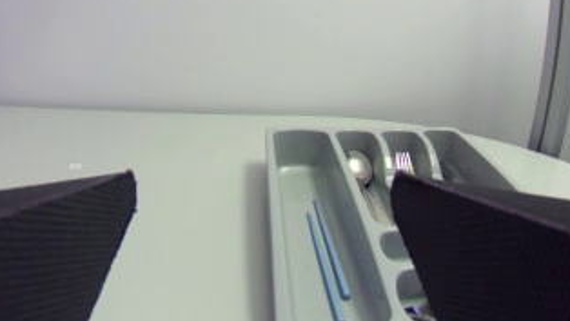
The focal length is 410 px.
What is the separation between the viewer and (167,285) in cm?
34.8

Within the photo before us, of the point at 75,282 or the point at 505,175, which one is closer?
the point at 75,282

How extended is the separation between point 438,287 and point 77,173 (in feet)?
1.776

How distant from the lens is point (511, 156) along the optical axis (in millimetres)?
634

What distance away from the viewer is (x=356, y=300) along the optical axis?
13.43 inches

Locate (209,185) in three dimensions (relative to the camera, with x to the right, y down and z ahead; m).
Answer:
(-0.097, 0.034, 0.530)

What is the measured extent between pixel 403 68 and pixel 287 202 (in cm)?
47.2

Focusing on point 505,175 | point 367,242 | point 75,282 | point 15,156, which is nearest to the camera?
point 75,282

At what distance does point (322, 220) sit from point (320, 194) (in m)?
0.062

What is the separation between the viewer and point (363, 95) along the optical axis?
0.840 m

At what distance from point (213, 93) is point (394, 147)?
1.294ft

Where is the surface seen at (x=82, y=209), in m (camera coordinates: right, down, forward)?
(-0.039, 0.011, 0.075)

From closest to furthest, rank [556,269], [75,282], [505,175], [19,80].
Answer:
[556,269]
[75,282]
[505,175]
[19,80]

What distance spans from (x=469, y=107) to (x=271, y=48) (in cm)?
47.5

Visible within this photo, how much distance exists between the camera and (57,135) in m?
0.638

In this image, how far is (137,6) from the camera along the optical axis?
0.717m

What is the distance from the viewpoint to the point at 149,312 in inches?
12.32

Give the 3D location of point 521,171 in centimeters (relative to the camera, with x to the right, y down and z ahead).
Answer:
(37.2, 3.3, 57.8)

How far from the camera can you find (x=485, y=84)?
0.860 metres

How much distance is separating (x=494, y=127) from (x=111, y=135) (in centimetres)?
84.0

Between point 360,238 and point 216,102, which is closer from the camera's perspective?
point 360,238

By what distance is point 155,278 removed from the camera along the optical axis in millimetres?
355
